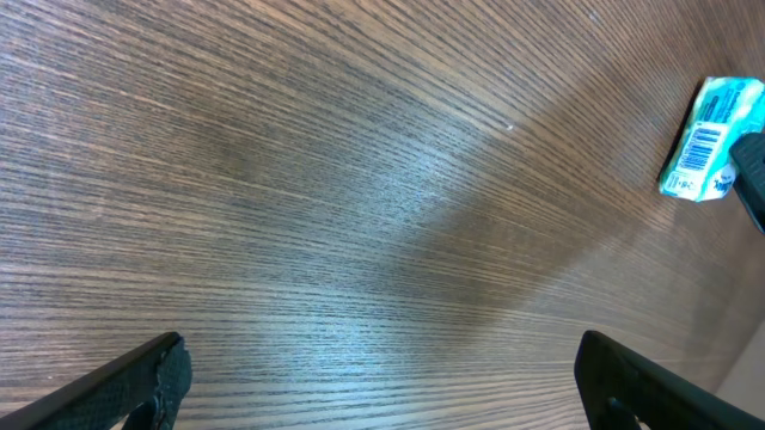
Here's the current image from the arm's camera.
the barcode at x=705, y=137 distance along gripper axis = 16.2 cm
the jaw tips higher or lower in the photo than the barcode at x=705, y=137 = lower
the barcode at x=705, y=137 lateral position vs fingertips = 19.8 cm right
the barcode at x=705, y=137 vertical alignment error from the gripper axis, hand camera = 1.2 cm up
